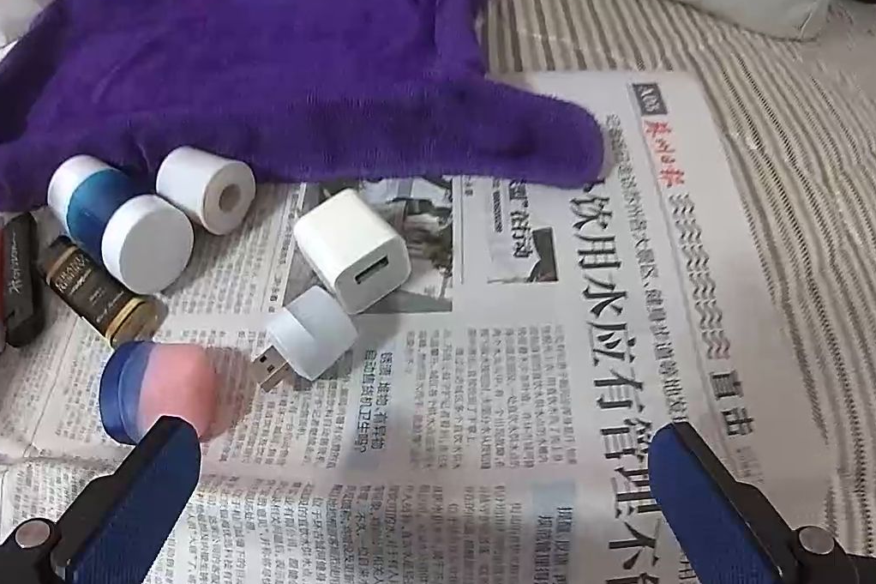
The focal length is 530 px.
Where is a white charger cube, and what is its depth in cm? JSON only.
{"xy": [360, 258], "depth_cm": 16.1}
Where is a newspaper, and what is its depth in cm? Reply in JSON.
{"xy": [422, 580], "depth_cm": 12.7}
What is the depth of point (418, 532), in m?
0.133
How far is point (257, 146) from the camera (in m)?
0.200
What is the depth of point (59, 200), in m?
0.187
